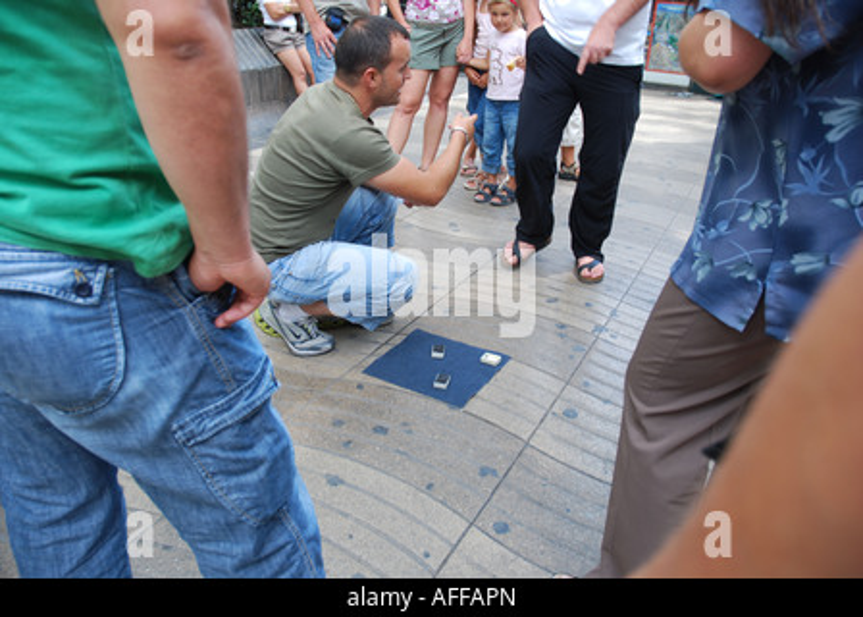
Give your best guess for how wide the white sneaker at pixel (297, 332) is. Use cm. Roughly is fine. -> 13
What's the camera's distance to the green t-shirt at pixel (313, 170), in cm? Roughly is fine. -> 300
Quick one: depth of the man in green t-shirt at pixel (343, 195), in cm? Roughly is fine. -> 315
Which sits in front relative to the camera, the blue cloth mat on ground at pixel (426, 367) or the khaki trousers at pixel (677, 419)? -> khaki trousers
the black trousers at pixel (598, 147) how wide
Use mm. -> 435
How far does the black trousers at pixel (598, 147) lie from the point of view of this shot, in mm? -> 3554
